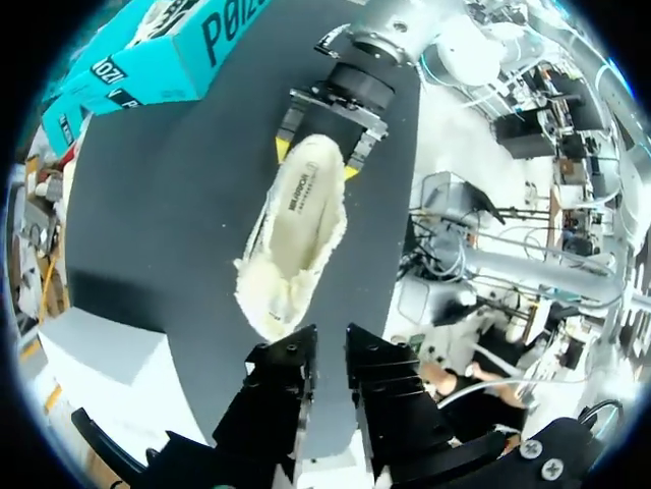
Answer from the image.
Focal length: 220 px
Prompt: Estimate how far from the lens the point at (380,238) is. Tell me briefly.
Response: The depth is 0.347 m.

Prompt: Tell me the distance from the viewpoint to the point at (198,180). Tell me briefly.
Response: Its depth is about 0.248 m.

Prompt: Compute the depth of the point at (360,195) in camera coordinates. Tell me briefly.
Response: I'd estimate 0.325 m.

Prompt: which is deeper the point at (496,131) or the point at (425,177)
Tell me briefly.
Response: The point at (496,131) lies farther out.

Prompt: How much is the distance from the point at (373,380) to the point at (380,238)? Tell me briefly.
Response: Roughly 0.294 m.

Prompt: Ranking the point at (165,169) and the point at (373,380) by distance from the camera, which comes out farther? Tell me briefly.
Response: The point at (165,169) sits farther back.

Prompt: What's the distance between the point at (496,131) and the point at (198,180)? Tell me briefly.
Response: It's about 2.329 m.

